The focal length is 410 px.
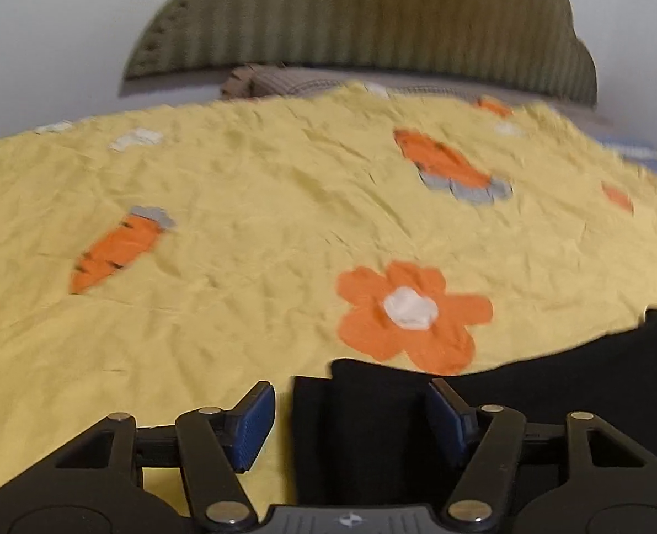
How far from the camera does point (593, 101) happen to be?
70.13 inches

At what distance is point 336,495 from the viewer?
0.407ft

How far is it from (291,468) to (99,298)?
155 mm

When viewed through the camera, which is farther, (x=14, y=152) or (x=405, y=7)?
(x=405, y=7)

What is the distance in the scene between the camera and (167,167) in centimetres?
36.4

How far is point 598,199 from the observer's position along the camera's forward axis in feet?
1.378

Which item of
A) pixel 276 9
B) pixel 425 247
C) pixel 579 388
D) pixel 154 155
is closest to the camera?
pixel 579 388

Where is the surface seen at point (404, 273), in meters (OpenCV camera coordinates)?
(0.049, 0.004, 0.260)

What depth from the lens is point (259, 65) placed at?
1121mm

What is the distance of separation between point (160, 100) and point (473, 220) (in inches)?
42.80

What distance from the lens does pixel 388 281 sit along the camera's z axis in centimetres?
25.1

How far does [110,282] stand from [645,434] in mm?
317

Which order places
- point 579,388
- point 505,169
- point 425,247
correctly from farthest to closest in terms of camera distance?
point 505,169 → point 425,247 → point 579,388

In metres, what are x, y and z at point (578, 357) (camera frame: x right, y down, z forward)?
(0.132, 0.047, 0.185)

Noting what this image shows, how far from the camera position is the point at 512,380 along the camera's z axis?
16.6cm

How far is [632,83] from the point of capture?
5.313ft

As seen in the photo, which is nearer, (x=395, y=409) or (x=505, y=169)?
(x=395, y=409)

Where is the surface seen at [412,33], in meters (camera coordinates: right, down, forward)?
(0.278, -0.806, 1.231)

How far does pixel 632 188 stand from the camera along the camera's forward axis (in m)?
0.505

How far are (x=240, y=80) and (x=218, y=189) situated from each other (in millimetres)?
901

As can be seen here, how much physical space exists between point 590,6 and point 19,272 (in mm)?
2360

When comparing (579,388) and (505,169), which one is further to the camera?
(505,169)

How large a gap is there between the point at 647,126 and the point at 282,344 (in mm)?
2359
